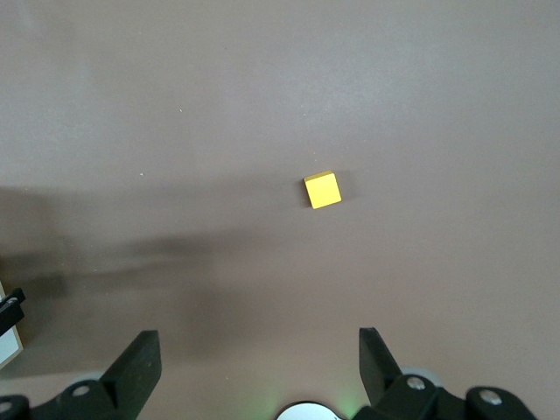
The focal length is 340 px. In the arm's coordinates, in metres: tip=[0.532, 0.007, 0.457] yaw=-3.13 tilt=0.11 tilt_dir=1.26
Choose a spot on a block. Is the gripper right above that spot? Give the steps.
Block: pixel (321, 185)
Going straight down, the gripper lands at: (282, 188)
Gap right in the picture ≈ 0.066 m
Gap up in the picture ≈ 0.010 m
Picture right, in the arm's axes = (cos(yaw), sin(yaw)) = (cos(-3.13), sin(-3.13)) = (-1.000, -0.012)
Picture up, in the arm's axes = (-sin(yaw), cos(yaw)) = (0.012, -1.000)
Move = gap right · picture right + gap up · picture up = 0.066 · (-1.000, -0.012) + 0.010 · (0.012, -1.000) = (-0.066, -0.011) m
New position = tip + move = (0.532, 0.007) + (-0.066, -0.011) = (0.466, -0.004) m
Distance to move = √((-0.066)² + (-0.011)²) = 0.067 m
Lined up (within 0.02 m)? 0.067 ≥ 0.02, so no
